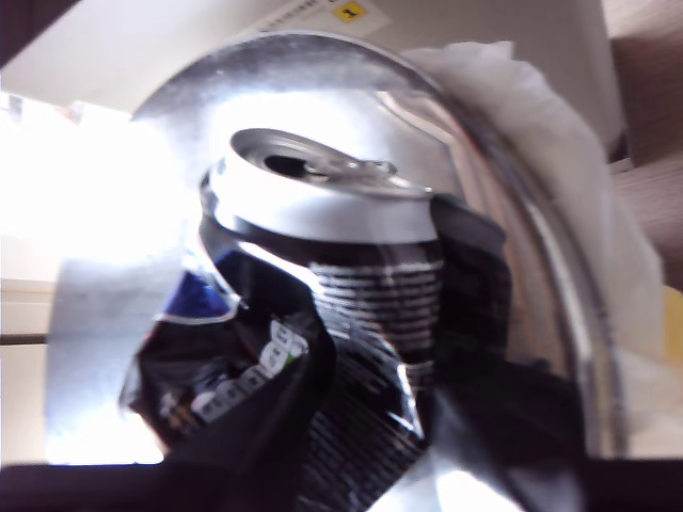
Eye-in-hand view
camera-to-spot at (74, 41) distance - 0.263 m
the can at pixel (363, 321) camera range - 0.105 m
the spot at (311, 400) depth value - 0.122 m
the spot at (412, 26) camera depth - 0.307 m
